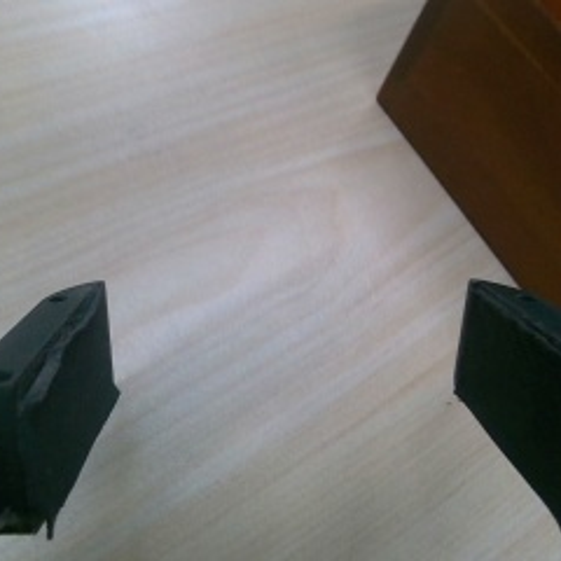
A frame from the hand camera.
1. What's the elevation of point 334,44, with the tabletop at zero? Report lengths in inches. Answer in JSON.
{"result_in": 0.0}
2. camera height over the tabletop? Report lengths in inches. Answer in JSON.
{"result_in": 5.3}
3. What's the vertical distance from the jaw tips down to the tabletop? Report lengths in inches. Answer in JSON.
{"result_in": 1.2}
